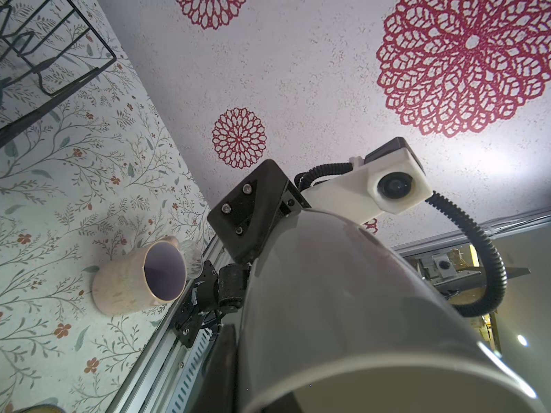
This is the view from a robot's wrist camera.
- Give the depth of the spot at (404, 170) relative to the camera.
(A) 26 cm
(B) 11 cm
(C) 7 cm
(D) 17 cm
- (D)
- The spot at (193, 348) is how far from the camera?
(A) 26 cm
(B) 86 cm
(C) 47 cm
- (C)
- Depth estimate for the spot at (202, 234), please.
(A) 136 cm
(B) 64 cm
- (B)
